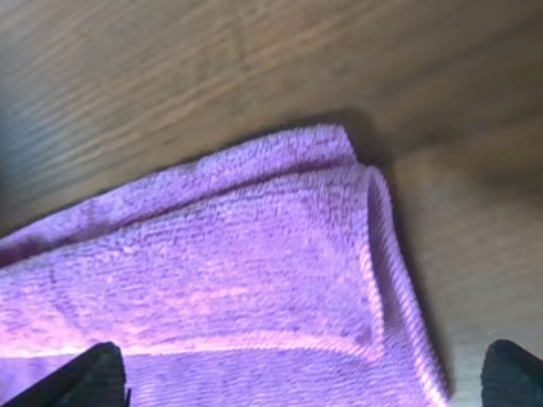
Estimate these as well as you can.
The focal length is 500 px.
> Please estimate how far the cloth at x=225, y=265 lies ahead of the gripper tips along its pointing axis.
Something like 94mm.
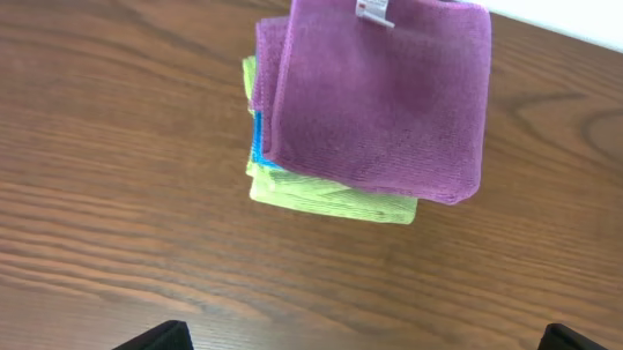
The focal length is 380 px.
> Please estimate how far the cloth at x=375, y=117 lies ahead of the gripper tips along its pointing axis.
Something like 165mm.
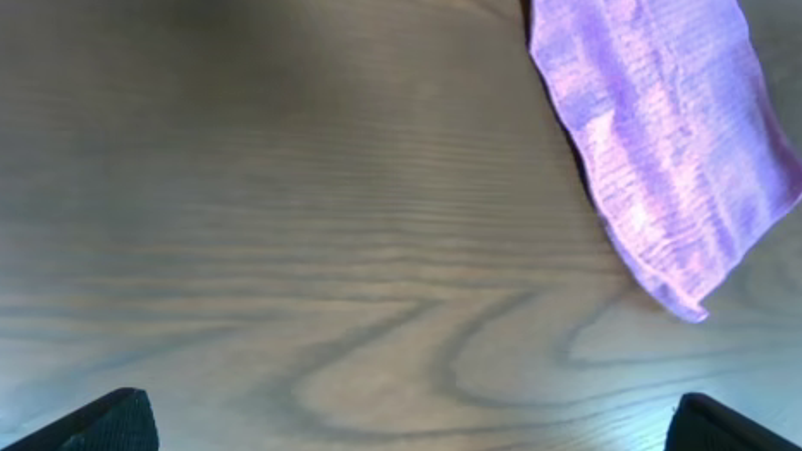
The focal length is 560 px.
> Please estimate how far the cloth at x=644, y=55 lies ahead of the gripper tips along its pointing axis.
Something like 389mm.
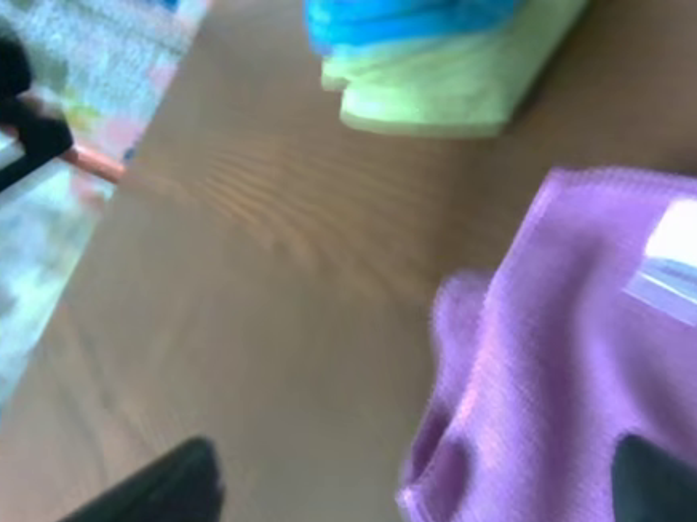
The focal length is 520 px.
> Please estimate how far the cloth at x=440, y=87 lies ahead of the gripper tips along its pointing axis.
Something like 215mm.
